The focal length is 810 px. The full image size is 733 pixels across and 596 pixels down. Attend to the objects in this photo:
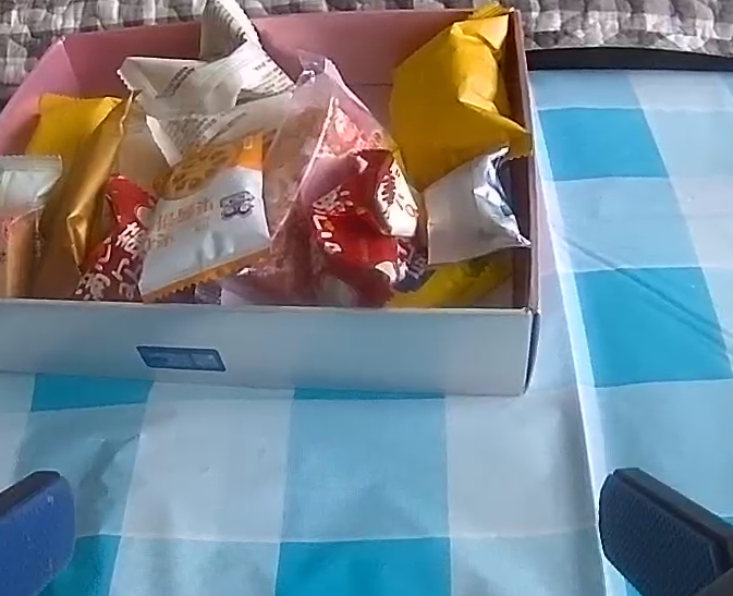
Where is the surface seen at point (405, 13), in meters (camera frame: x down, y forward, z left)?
(-0.141, 0.386, -0.020)

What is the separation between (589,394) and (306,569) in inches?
4.62

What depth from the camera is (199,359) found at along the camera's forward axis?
0.290 m

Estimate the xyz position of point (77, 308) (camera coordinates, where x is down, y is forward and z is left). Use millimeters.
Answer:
(4, 278, 103)

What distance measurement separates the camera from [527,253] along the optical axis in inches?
10.85

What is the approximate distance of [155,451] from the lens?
0.284 m

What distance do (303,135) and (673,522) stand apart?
218mm

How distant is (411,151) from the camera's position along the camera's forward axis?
33.0cm

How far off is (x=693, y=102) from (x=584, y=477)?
233 millimetres

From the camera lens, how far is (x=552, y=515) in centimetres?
25.5

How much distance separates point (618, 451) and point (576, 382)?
0.032 metres

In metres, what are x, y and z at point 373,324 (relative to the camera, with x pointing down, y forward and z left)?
(0.009, 0.265, -0.002)

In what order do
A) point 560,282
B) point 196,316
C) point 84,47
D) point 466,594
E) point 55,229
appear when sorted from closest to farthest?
point 466,594 → point 196,316 → point 55,229 → point 560,282 → point 84,47

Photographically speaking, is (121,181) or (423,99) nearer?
(121,181)

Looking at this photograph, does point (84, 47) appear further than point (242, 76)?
Yes

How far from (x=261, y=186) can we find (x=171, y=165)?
4.9cm

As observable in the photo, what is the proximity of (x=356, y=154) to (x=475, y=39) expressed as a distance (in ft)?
0.355

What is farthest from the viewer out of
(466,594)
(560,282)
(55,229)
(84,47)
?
(84,47)

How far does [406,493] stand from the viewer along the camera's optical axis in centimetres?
26.6

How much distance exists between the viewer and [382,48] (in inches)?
15.80

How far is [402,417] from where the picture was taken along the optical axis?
0.938 ft

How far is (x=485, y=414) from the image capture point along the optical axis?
28.4cm

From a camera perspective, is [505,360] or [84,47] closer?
[505,360]
